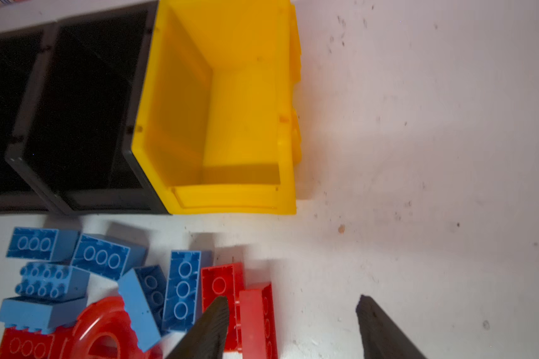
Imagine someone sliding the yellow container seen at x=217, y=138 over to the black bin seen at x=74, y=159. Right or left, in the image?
left
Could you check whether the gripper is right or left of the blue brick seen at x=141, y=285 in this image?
right
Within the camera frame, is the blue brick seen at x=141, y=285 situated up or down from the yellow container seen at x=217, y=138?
down
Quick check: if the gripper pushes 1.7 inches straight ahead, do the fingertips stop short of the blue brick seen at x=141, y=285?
yes
